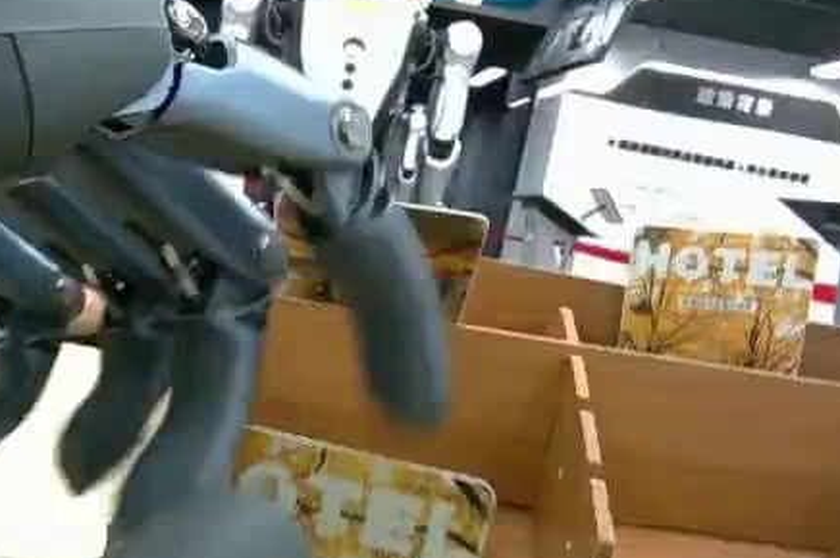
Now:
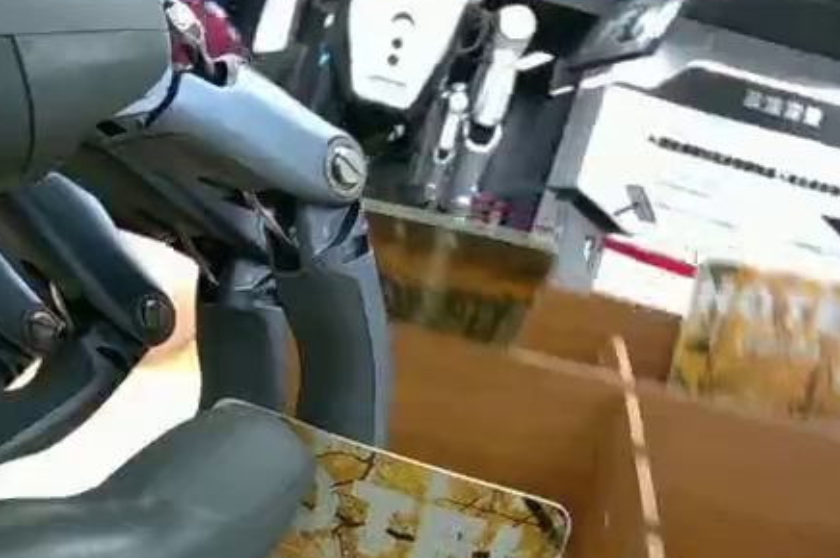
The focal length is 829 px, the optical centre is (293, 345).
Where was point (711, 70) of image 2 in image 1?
[660, 70]
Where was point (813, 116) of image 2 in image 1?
[764, 107]
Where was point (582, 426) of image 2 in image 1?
[534, 394]
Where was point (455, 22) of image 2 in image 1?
[405, 42]
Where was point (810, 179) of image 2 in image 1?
[768, 168]
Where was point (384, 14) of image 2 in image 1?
[335, 40]
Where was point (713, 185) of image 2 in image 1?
[676, 182]
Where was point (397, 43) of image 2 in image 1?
[350, 67]
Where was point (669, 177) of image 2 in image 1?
[632, 178]
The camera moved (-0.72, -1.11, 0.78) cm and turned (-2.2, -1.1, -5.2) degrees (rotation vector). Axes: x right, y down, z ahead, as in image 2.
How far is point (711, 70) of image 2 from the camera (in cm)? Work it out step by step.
Match in image 1: (660, 70)
Lens distortion: small
Corrected for the turn = (660, 70) rotated by (2.2, 1.1, 5.2) degrees = (710, 68)
Parallax in y = 68 - 70 = -2 px, too small to triangulate
Depth ~ 544.8 cm
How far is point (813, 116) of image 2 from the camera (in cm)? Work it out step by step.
Match in image 1: (764, 107)
Lens distortion: small
Corrected for the turn = (764, 107) rotated by (2.2, 1.1, 5.2) degrees = (812, 115)
Parallax in x = 812 - 813 = -1 px, too small to triangulate
Depth ~ 533.9 cm
